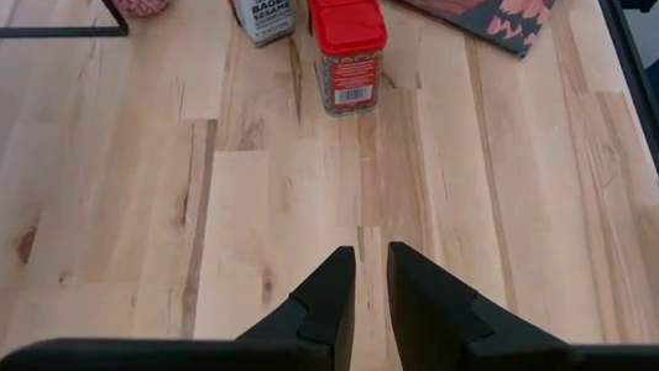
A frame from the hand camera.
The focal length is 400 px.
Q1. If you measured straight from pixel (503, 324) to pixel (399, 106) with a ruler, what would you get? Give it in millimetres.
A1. Close to 302 mm.

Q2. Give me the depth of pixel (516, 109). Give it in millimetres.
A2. Looks like 345 mm.

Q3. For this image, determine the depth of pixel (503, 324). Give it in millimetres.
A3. 62 mm, roughly.

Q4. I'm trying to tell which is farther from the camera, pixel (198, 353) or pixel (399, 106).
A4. Pixel (399, 106), it's more distant.

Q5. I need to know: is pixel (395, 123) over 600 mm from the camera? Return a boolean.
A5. False

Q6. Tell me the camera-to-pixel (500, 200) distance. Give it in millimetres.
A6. That's 312 mm.

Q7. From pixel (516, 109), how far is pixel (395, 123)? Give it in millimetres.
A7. About 107 mm, straight-line.

